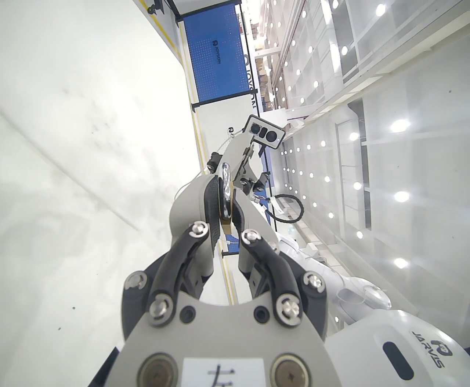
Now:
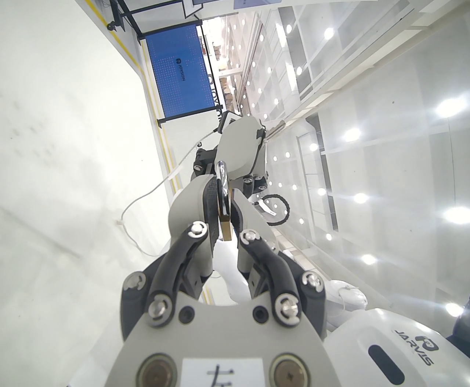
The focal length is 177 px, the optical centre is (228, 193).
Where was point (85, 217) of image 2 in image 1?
[143, 200]
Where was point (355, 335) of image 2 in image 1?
[372, 331]
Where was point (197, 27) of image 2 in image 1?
[236, 6]
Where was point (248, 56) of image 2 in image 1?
[287, 34]
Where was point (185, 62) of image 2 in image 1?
[221, 44]
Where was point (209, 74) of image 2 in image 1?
[245, 55]
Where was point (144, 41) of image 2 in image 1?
[182, 23]
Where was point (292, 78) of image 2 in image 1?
[336, 58]
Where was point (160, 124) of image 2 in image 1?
[194, 109]
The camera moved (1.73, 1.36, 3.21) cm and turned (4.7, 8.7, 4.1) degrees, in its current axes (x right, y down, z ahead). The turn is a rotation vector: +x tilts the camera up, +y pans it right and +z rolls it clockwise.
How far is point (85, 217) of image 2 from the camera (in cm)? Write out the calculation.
In image 1: (143, 200)
Lens distortion: too large to triangulate
Depth ~ 26.2 cm
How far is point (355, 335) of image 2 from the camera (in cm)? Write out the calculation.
In image 1: (372, 331)
Lens distortion: too large to triangulate
Depth ~ 31.5 cm
